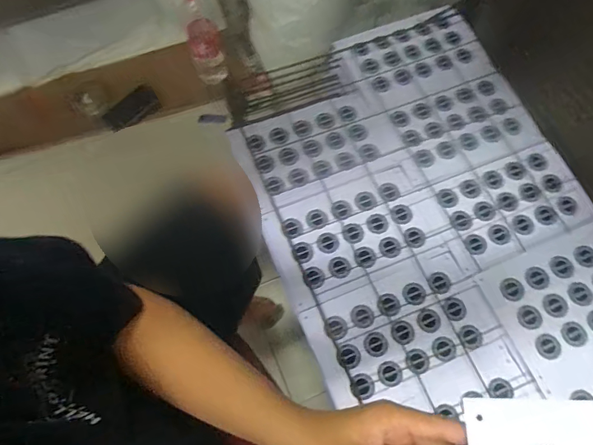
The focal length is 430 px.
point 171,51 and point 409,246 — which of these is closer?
point 409,246

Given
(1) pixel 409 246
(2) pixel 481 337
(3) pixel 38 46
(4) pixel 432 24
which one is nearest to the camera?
(2) pixel 481 337

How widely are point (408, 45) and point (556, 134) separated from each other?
40.7cm

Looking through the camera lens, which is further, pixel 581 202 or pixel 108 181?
pixel 108 181

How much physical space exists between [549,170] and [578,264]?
0.747ft

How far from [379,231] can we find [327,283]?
0.509 feet

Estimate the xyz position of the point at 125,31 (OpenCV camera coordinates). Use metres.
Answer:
(-0.521, -0.583, 1.326)

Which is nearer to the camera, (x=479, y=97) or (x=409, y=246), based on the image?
(x=409, y=246)

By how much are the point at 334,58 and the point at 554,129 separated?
1.782ft

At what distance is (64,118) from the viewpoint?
1.31 meters

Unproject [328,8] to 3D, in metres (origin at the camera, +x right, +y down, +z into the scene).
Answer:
(0.093, -0.631, 1.281)

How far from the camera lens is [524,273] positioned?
0.83 meters

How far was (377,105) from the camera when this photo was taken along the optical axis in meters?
1.01

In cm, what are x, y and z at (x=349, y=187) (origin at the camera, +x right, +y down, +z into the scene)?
(11.3, -7.5, 92.8)

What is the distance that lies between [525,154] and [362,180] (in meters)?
0.37

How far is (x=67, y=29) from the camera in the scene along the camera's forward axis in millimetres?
1267

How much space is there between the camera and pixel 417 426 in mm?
311

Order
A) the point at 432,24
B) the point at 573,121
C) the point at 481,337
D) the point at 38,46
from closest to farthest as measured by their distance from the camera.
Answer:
the point at 481,337 → the point at 573,121 → the point at 432,24 → the point at 38,46

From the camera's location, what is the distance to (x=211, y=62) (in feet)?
4.09

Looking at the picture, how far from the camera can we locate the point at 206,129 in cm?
134.6

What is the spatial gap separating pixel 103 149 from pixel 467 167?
107.0 centimetres

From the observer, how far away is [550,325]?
2.602ft

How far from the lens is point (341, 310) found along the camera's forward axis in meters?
0.83
